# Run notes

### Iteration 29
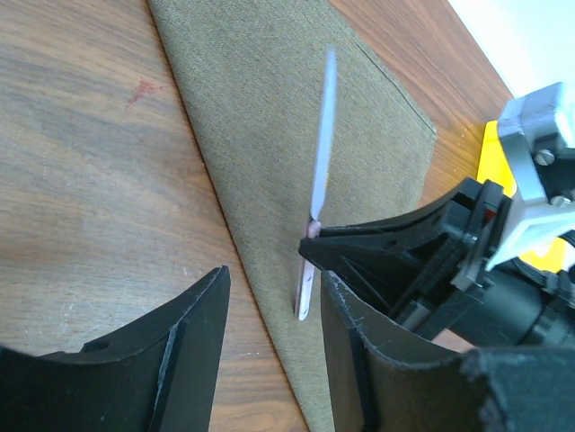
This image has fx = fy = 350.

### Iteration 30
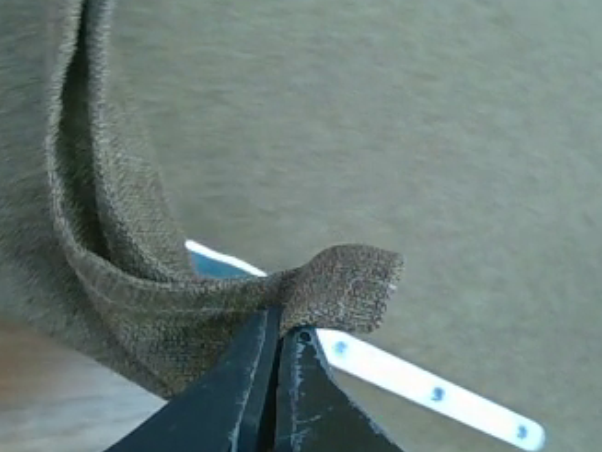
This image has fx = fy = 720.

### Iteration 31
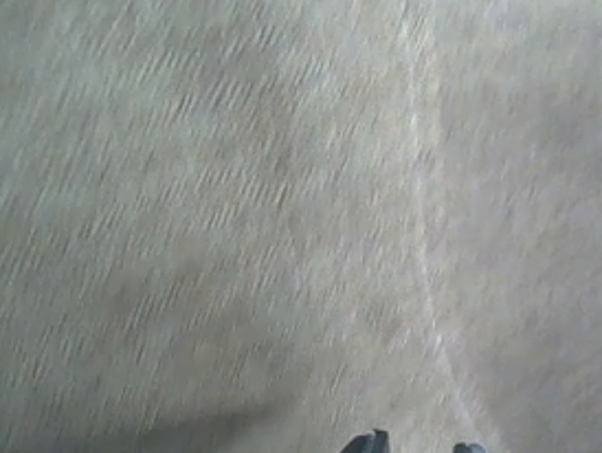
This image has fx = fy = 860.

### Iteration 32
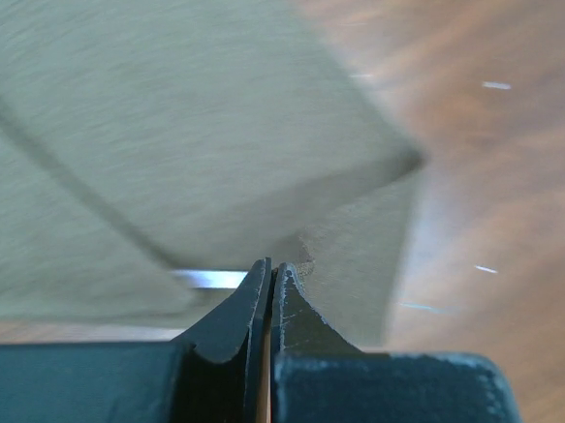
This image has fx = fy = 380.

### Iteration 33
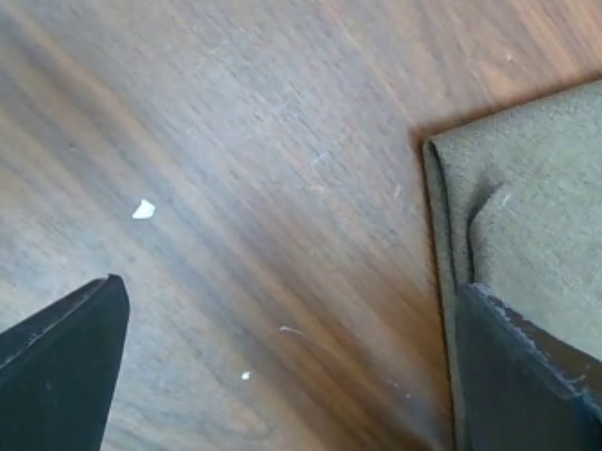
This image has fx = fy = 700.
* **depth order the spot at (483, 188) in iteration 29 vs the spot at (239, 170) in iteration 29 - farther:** the spot at (239, 170) in iteration 29
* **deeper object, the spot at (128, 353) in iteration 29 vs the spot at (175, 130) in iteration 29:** the spot at (175, 130) in iteration 29
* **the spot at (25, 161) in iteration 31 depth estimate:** 5.2 inches
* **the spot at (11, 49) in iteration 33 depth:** 9.2 inches
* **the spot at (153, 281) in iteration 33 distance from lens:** 10.9 inches
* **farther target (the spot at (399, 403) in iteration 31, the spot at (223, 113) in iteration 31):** the spot at (399, 403) in iteration 31
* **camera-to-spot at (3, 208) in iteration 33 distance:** 9.8 inches
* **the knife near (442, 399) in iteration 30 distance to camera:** 10.6 inches
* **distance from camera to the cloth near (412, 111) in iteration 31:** 6.6 inches
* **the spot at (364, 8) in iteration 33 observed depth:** 10.8 inches
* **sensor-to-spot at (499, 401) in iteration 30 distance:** 11.2 inches
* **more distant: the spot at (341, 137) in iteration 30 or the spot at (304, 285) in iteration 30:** the spot at (341, 137) in iteration 30
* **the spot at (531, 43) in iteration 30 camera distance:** 11.3 inches
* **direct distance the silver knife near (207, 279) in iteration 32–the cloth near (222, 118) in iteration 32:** 4.4 inches
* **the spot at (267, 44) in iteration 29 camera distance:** 11.1 inches
